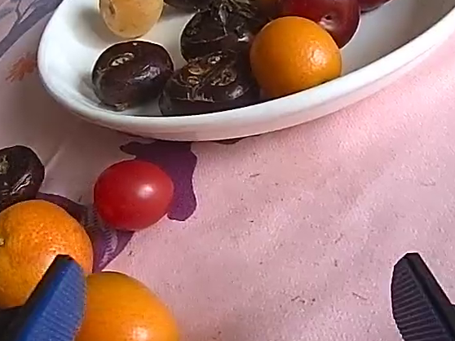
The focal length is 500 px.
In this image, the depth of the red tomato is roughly 0.190 meters.
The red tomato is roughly 0.032 meters across.
